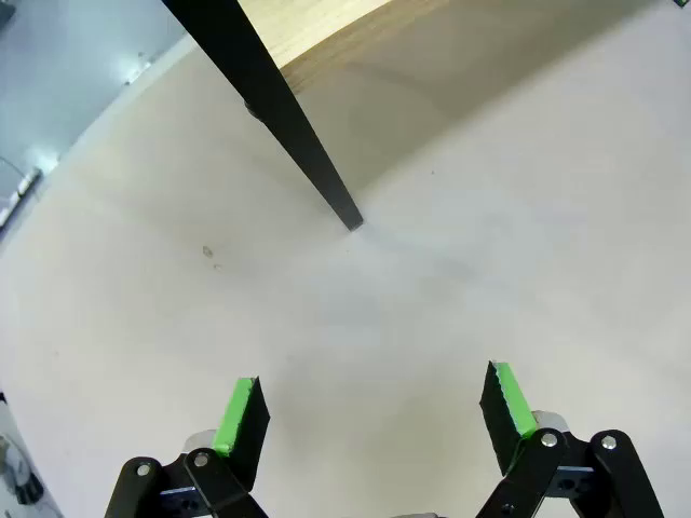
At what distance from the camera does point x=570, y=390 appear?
0.211 m
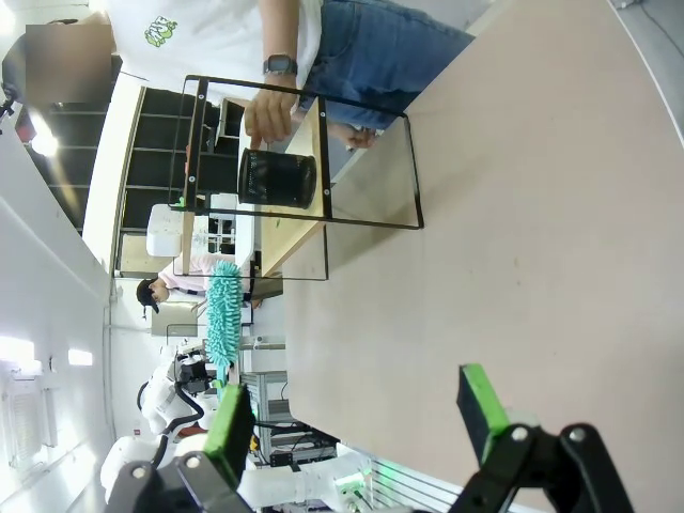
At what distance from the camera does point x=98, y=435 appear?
4.061 m
